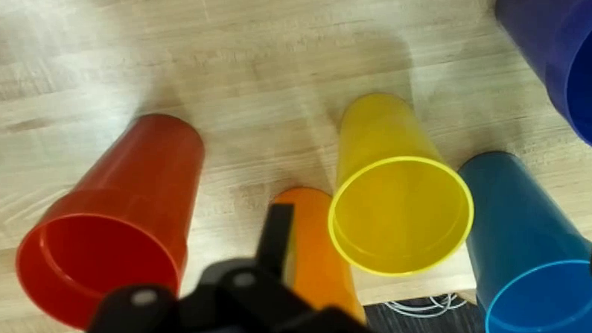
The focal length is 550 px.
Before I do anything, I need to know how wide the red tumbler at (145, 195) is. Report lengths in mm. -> 86 mm
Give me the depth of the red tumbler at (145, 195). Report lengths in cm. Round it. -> 33 cm
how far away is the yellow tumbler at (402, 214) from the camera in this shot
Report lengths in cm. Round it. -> 38 cm
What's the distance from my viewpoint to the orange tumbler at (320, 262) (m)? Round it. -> 0.37 m
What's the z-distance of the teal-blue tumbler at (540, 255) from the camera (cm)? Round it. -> 32 cm
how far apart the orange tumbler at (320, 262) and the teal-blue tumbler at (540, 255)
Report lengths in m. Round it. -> 0.14 m
